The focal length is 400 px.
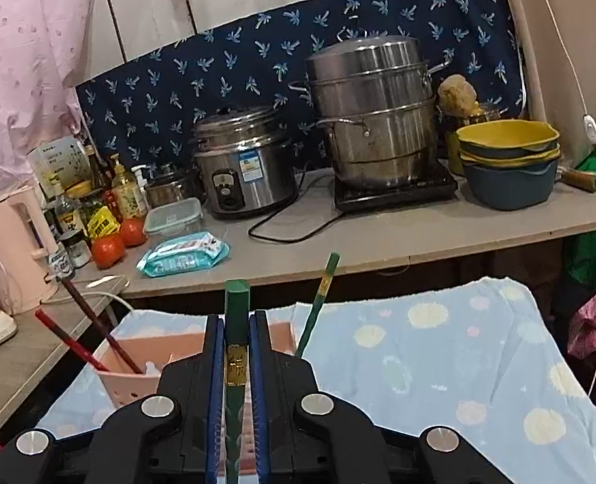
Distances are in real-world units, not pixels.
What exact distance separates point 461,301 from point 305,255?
31.5cm

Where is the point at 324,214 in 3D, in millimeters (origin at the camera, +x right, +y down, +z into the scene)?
(62, -64, 949)

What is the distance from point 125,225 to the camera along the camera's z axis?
3.299 feet

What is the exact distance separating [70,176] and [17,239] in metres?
0.55

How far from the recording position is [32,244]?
71.9 cm

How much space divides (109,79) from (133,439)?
1.39 m

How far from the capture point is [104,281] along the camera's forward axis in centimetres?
78.4

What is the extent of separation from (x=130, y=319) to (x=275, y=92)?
2.613 feet

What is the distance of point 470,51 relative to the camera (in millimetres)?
989

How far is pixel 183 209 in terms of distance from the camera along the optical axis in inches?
39.32

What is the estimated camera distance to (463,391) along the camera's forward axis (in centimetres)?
41.7

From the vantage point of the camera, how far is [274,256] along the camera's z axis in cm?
79.3

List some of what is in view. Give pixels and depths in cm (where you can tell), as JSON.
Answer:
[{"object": "green chopstick", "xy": [237, 311]}, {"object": "pink utensil holder", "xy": [131, 363], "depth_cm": 38.0}]

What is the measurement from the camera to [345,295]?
0.75 m

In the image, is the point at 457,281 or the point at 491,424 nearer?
the point at 491,424

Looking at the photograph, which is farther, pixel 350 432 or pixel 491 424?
pixel 491 424

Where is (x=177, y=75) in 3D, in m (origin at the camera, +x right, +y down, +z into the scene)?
(-0.367, -0.528, 1.160)

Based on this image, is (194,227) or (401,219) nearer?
(401,219)
